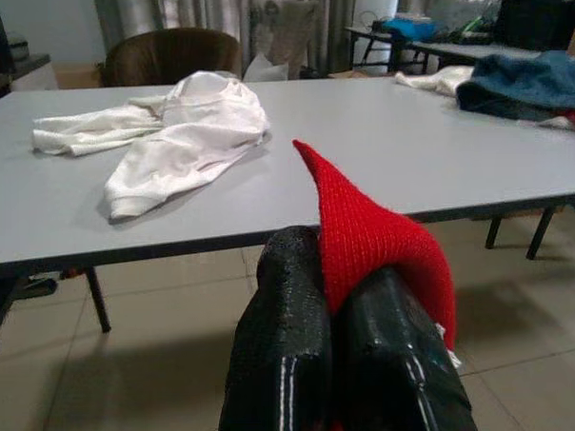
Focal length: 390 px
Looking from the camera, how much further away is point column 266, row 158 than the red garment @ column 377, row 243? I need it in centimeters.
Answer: Seen from the camera, point column 266, row 158 lies further off than the red garment @ column 377, row 243 by about 44.1 centimeters.
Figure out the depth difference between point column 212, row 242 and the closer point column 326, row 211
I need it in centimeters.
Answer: Depth-wise, point column 212, row 242 exceeds point column 326, row 211 by 27.4 centimeters.
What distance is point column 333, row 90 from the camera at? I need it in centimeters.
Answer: The z-distance from the camera to point column 333, row 90 is 88.6 centimeters.
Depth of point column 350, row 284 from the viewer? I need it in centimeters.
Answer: Looking through the camera, point column 350, row 284 is about 6.4 centimeters away.
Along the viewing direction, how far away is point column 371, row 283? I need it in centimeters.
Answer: Point column 371, row 283 lies at roughly 6.4 centimeters from the camera.
